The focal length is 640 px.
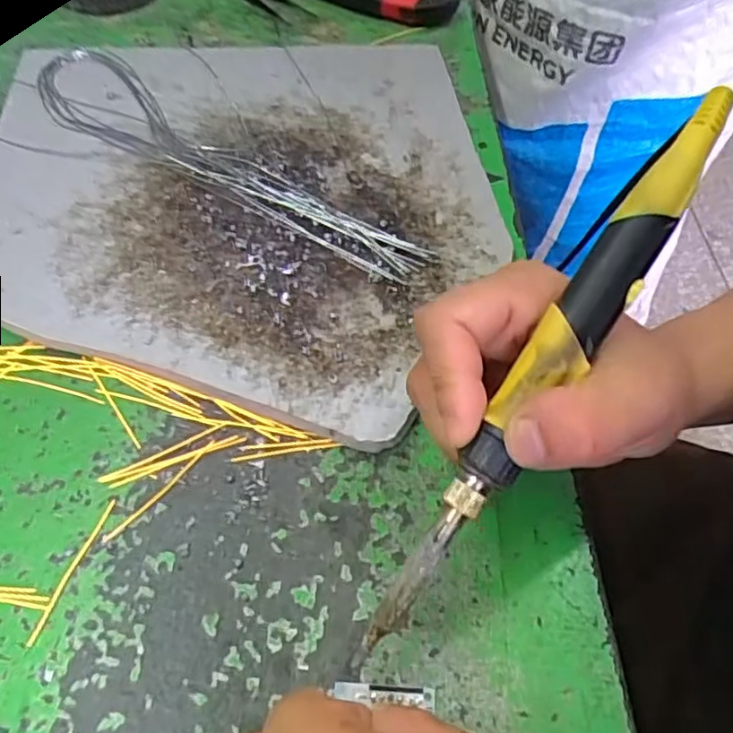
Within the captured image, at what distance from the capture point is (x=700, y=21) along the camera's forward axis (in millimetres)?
531

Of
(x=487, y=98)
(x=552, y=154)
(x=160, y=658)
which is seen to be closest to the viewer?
(x=160, y=658)

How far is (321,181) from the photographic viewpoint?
32.9cm

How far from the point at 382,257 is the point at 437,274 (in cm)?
2.7

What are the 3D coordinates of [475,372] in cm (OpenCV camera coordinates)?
(3.3, 0.2, 19.5)

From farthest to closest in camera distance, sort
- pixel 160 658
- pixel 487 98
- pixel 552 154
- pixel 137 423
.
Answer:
pixel 552 154 > pixel 487 98 > pixel 137 423 > pixel 160 658

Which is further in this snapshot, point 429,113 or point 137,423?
point 429,113

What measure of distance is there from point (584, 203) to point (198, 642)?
2.035 feet

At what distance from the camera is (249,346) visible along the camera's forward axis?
0.878ft

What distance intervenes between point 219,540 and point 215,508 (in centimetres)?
1.3

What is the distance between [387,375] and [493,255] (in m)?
0.087

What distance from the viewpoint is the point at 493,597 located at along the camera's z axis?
223mm

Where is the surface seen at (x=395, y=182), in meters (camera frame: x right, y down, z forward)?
(0.015, -0.096, 0.332)

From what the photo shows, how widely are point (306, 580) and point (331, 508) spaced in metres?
0.028

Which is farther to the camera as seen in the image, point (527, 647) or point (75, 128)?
point (75, 128)

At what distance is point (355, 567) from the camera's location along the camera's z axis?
227 mm

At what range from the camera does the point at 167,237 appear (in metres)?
0.302

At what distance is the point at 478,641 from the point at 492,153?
0.264m

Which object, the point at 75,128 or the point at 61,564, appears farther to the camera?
the point at 75,128

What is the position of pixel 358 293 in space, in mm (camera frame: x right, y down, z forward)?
(-3, -33, 286)

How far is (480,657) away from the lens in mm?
211

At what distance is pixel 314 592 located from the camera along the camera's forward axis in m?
0.222

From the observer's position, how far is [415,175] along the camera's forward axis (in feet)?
1.102
